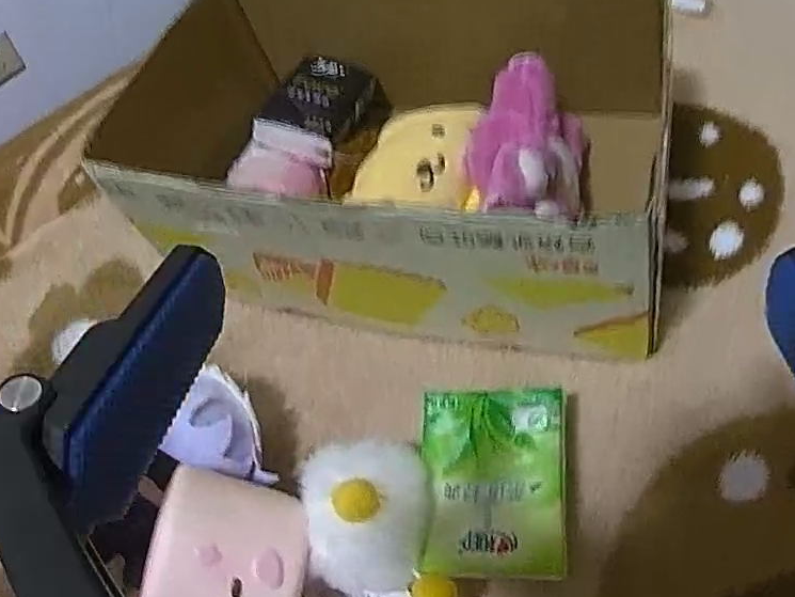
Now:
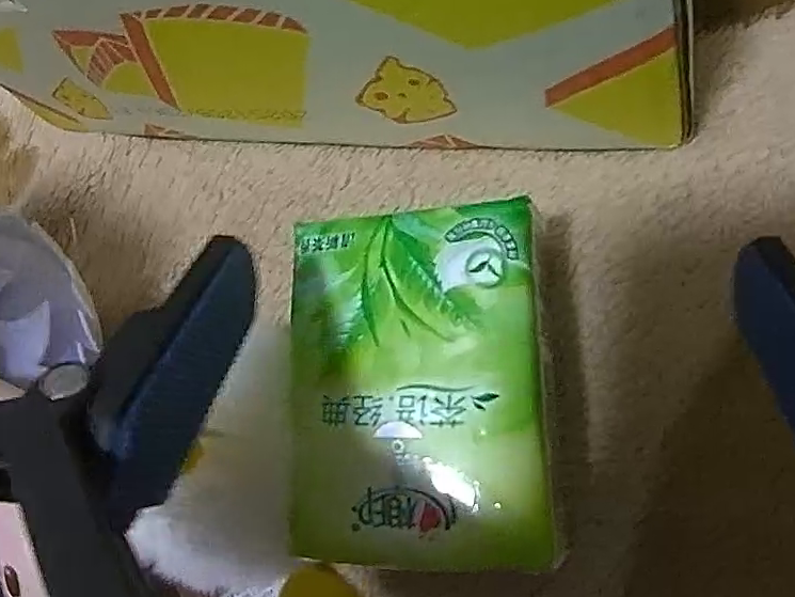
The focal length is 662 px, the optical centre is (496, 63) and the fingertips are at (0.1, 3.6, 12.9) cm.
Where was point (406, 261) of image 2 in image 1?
[495, 416]
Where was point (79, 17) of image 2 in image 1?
[285, 251]
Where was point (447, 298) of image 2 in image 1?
[517, 436]
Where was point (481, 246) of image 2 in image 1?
[536, 410]
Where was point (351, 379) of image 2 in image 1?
[462, 475]
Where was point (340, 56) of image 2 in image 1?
[462, 302]
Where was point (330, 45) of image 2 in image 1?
[458, 297]
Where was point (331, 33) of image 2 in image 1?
[461, 292]
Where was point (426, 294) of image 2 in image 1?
[506, 433]
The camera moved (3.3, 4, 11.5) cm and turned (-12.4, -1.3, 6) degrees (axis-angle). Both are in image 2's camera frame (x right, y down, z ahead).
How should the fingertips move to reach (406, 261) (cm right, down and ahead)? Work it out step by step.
In image 1: (495, 416)
Lens distortion: significant, but it mostly cancels in the depth
Corrected for the turn = (495, 416) rotated by (12.4, 1.3, -6) degrees = (536, 247)
Disparity in x = 536 − 406 = 130 px
Pixels from centre = 536 − 496 = 40 px
Depth = (focal length × move right − pixels from centre × move ahead) / disparity = (662 × 3.3 − 40 × 11.5) / 130 = (2184.6 − 460) / 130 = 1724.6 / 130 = 13.3 cm
Right of the camera ≈ -1.9 cm
Down from the camera ≈ 4.1 cm
From the fingertips = (right, down, depth) − fingertips = (-1.9, 4.1, 13.3) − (0.1, 3.6, 12.9) = (-2.0, 0.5, 0.4) cm
Between the fingers? yes
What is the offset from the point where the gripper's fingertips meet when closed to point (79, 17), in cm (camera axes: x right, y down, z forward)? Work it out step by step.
In image 1: (285, 251)
Lens distortion: too large to triangulate
Estimated depth ≈ 14.2 cm
Right of the camera ≈ -10.5 cm
Down from the camera ≈ -1.2 cm
From the fingertips = (right, down, depth) − fingertips = (-10.5, -1.2, 14.2) − (0.1, 3.6, 12.9) = (-10.6, -4.8, 1.3) cm
Between the fingers? no
